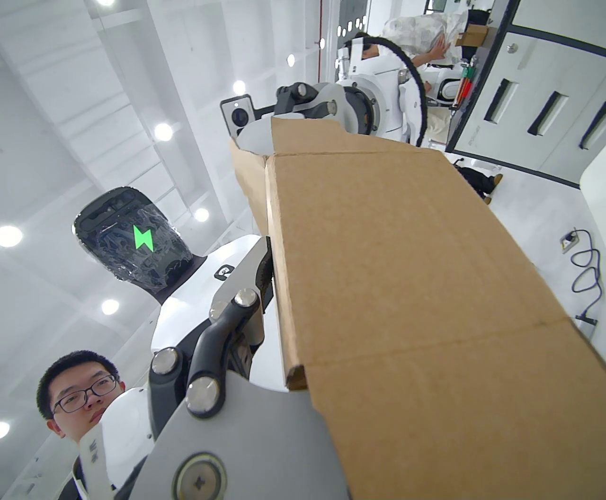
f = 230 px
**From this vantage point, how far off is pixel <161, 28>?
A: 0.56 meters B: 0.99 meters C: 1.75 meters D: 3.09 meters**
D

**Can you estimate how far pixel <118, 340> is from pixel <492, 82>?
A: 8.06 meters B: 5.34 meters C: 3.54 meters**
B

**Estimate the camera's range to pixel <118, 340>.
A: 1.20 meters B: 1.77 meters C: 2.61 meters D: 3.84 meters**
D

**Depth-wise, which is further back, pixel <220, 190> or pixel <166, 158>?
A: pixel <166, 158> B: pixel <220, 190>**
B

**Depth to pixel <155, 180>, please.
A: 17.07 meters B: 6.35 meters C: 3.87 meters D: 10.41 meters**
C

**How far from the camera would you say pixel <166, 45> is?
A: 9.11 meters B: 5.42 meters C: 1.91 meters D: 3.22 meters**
D

